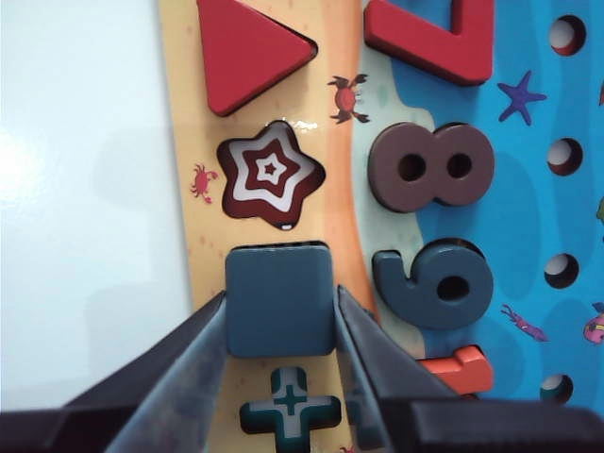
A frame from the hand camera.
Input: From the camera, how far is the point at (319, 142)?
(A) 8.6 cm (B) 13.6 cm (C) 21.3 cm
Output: (B)
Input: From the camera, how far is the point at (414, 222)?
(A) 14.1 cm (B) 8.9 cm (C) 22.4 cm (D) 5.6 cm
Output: (A)
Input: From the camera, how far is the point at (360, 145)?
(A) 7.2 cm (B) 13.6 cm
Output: (B)
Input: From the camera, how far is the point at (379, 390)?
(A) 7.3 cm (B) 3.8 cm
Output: (A)
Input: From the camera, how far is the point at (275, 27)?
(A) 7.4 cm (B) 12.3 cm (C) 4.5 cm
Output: (B)
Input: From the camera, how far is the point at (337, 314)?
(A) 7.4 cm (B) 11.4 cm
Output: (B)
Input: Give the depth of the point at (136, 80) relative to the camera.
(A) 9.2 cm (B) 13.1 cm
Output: (B)
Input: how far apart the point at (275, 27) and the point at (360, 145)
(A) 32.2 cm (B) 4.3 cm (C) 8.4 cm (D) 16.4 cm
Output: (B)
